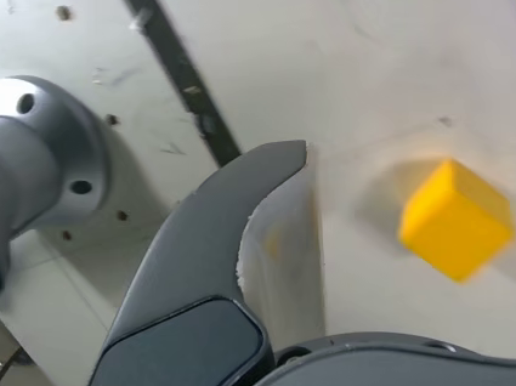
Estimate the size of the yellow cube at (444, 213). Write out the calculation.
Real span: about 5.3 cm
Edges: (417, 191), (494, 254)
Span in pixels = sqrt((494 - 417)^2 + (254 - 191)^2) = 99 px
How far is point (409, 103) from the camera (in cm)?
24.9
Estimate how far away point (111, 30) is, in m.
0.274
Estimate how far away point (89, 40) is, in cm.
28.0
